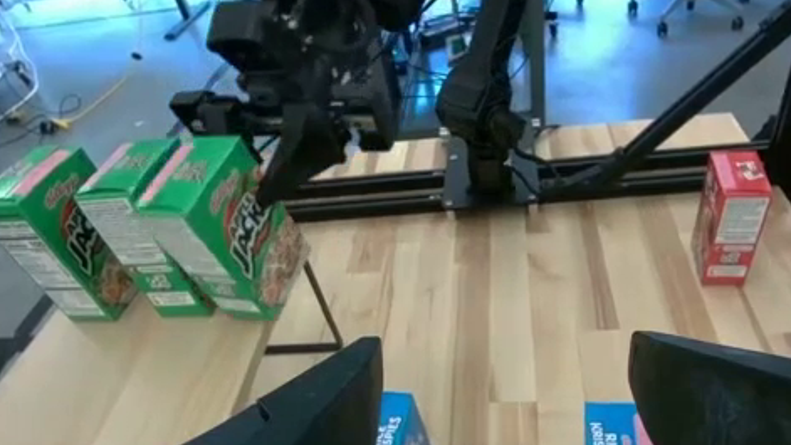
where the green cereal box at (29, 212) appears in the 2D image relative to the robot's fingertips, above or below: above
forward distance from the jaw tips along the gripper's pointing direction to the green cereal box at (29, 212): 254 millimetres
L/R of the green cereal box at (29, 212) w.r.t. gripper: left
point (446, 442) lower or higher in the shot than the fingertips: lower
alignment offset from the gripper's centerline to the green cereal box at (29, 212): left by 296 millimetres / down by 34 millimetres
